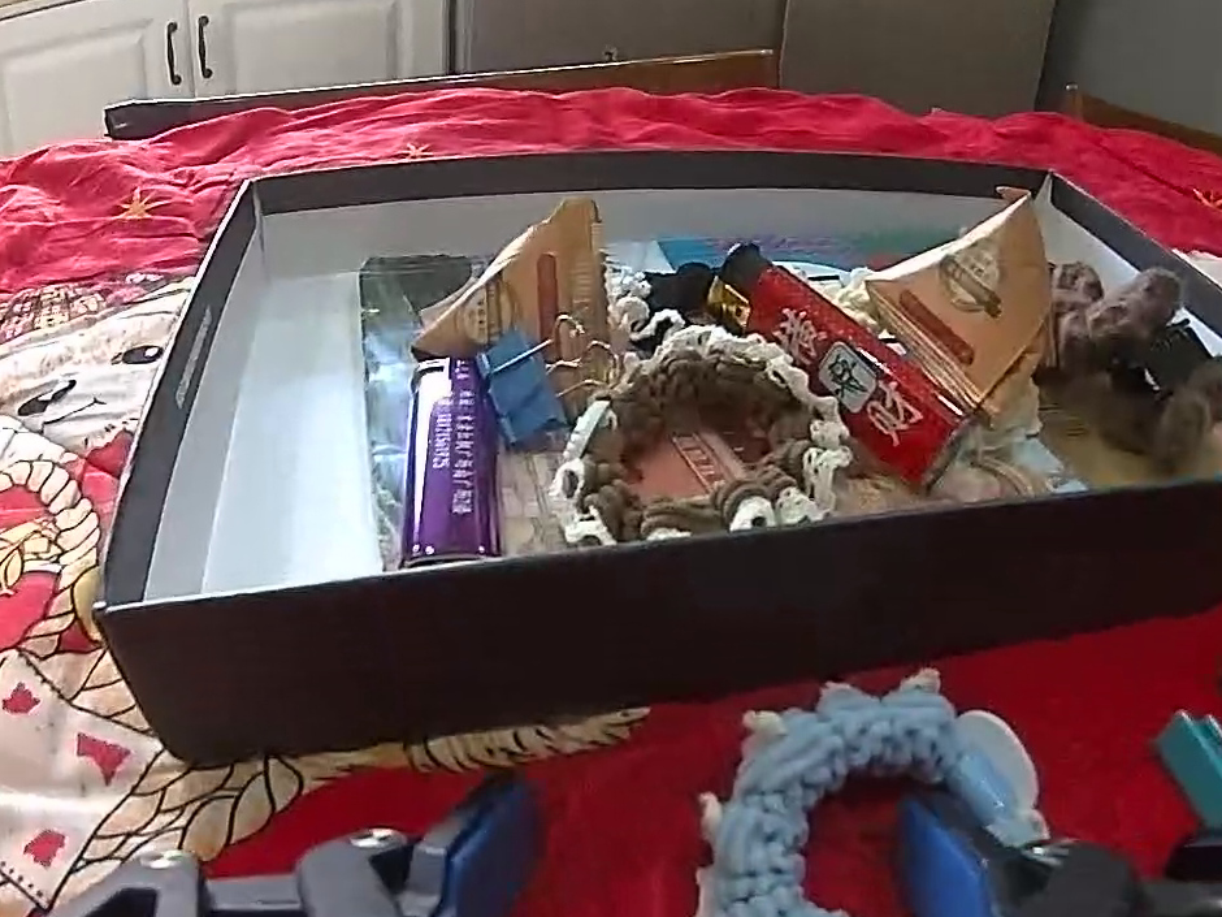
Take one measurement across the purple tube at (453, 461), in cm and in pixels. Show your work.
Physical size ≈ 2.0 cm
Opposite edges: (408, 464), (496, 460)
Size in pixels = √((496 - 408)² + (464 - 460)²) = 88 px
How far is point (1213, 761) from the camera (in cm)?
17.6
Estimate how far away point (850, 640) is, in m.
0.189
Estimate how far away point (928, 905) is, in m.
0.133
